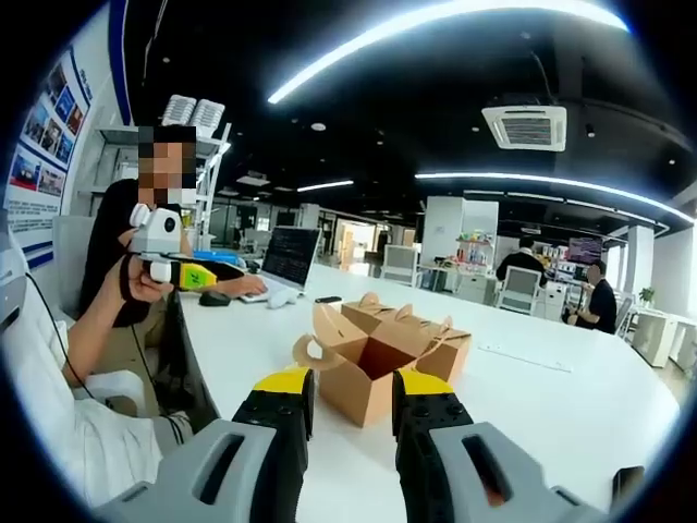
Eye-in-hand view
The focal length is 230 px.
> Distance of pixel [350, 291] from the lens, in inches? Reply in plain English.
Pixel [350, 291] appears at a camera distance of 40.8 in.
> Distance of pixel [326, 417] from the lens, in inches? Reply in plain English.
Pixel [326, 417] appears at a camera distance of 10.0 in.
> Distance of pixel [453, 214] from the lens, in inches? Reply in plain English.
Pixel [453, 214] appears at a camera distance of 193.7 in.
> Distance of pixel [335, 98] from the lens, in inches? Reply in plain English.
Pixel [335, 98] appears at a camera distance of 89.4 in.
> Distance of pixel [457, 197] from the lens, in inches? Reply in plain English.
Pixel [457, 197] appears at a camera distance of 192.0 in.
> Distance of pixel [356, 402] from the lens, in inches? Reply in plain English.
Pixel [356, 402] appears at a camera distance of 9.7 in.
